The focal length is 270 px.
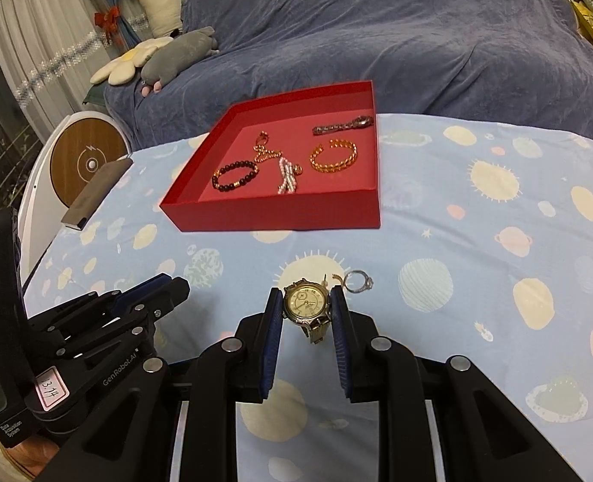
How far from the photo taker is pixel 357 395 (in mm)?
68

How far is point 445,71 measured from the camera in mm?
542

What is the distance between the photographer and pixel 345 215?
228mm

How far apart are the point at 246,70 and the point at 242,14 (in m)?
0.635

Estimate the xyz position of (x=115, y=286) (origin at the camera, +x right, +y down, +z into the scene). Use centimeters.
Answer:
(-24.3, 6.5, 29.1)

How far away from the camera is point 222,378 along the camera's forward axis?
6.6 centimetres

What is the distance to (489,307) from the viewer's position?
0.161 meters

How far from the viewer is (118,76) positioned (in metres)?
0.895

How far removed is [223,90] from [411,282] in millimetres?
913

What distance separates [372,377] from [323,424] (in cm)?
12.0

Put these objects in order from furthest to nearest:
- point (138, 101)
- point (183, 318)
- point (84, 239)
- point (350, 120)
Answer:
point (138, 101) → point (84, 239) → point (350, 120) → point (183, 318)

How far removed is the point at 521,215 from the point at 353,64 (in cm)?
66.0

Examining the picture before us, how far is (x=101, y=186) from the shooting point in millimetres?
474

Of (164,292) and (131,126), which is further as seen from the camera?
(131,126)

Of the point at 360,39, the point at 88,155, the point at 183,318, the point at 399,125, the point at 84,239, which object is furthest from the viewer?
the point at 88,155

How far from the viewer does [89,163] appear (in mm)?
895

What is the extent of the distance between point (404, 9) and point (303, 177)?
98.6cm

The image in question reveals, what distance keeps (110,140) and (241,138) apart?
1.032m

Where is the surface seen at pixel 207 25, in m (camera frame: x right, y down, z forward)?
(-0.528, -1.213, 1.074)

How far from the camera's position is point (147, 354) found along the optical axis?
0.102 meters

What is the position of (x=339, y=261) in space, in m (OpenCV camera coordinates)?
(0.038, 0.018, 0.228)

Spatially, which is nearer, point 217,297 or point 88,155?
point 217,297

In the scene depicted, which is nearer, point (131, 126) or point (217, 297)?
point (217, 297)
